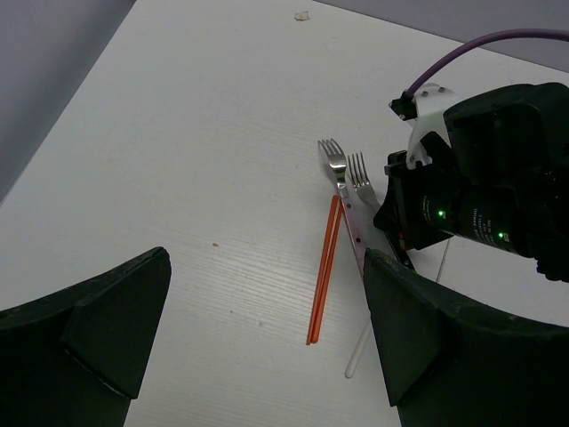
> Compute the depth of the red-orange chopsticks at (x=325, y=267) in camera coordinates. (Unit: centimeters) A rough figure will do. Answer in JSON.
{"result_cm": 42}
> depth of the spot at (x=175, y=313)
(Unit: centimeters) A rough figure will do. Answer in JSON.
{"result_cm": 38}
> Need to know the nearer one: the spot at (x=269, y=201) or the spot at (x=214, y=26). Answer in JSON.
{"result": "spot at (x=269, y=201)"}
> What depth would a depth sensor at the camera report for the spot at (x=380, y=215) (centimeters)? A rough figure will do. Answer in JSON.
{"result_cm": 42}
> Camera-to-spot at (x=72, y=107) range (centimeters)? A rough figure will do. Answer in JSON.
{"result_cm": 47}
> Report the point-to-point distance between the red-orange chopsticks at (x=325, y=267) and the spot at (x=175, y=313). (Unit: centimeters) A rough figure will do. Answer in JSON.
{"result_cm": 18}
